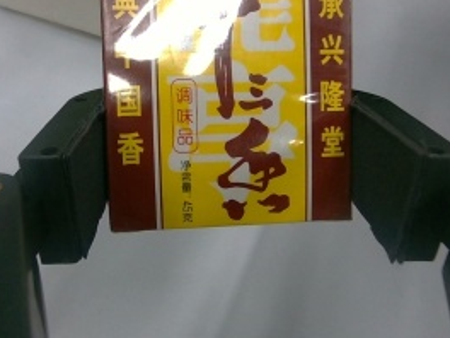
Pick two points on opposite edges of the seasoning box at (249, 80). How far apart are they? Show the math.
Real size ≈ 5.6 cm
Edges: (106, 80), (350, 80)
Size in pixels = 350 - 106 = 244 px
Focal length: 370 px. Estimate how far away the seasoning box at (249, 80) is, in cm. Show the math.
Distance = focal length · real size / size in pixels = 370 · 5.6 / 244 = 8.5 cm
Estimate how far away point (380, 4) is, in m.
0.308
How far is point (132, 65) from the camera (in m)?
0.083
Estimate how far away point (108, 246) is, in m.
0.176
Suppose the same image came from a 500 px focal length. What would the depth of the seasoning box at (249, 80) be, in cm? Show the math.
Distance = focal length · real size / size in pixels = 500 · 5.6 / 244 = 11.5 cm
